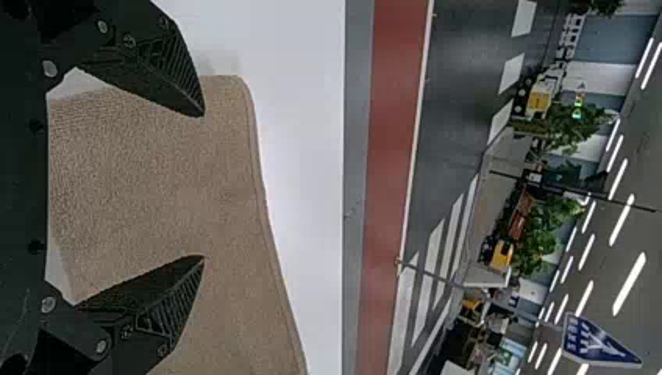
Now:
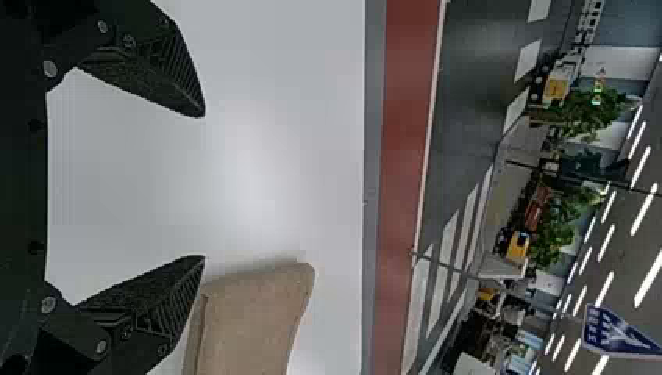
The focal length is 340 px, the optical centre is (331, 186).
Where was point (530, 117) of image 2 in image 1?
[513, 129]
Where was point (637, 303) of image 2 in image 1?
[615, 312]
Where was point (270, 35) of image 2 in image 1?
[249, 54]
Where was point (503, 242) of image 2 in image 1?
[488, 251]
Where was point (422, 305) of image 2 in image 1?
[407, 313]
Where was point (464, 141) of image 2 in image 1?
[449, 151]
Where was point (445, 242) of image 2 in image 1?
[431, 251]
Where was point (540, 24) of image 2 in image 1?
[524, 38]
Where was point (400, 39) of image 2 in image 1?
[387, 51]
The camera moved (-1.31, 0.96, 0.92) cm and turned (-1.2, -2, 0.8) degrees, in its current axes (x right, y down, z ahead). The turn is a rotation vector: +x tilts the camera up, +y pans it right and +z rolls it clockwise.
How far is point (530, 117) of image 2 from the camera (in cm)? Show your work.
Match in image 1: (513, 129)
Lens distortion: small
With the camera's turn undone = (513, 129) rotated by (1.2, 2, -0.8) degrees = (528, 118)
Shift in x = 528 - 530 = -2 px, too small to triangulate
Depth: about 740.1 cm
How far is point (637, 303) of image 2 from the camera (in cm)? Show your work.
Match in image 1: (615, 312)
Lens distortion: small
With the camera's turn undone = (615, 312) rotated by (1.2, 2, -0.8) degrees = (635, 304)
Shift in x = 635 - 637 = -2 px, too small to triangulate
Depth: about 555.5 cm
